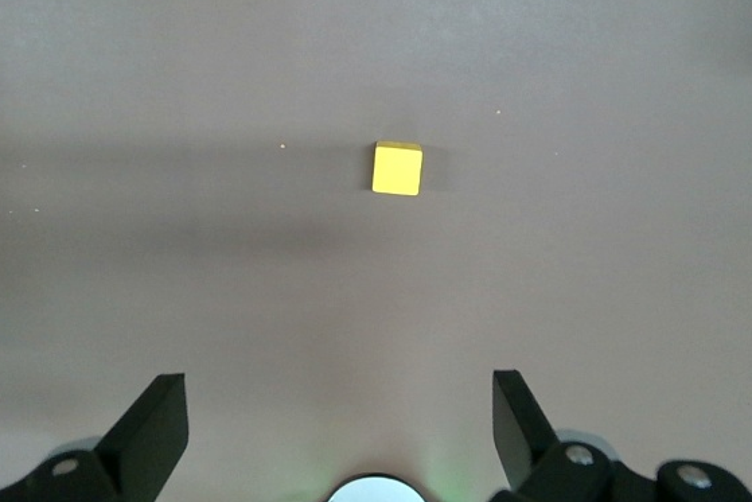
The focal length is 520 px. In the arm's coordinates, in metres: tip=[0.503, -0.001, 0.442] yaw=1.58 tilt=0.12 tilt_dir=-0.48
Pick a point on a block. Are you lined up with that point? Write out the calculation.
Block: pixel (396, 159)
Spot straight below the gripper: (382, 164)
Gap right in the image ~ 0.014 m
Gap up in the image ~ 0.005 m
Image right, in the arm's axes = (cos(yaw), sin(yaw)) = (cos(1.58), sin(1.58)) = (-0.009, 1.000)
Image up, in the arm's axes = (-sin(yaw), cos(yaw)) = (-1.000, -0.009)
Move = gap right * image right + gap up * image up = 0.014 * (-0.009, 1.000) + 0.005 * (-1.000, -0.009) = (-0.005, 0.014) m
New position = tip + move = (0.503, -0.001) + (-0.005, 0.014) = (0.498, 0.013) m
Length of the move = sqrt((-0.005)**2 + 0.014**2) = 0.015 m
Lined up (within 0.02 m)? 0.015 < 0.02, so yes
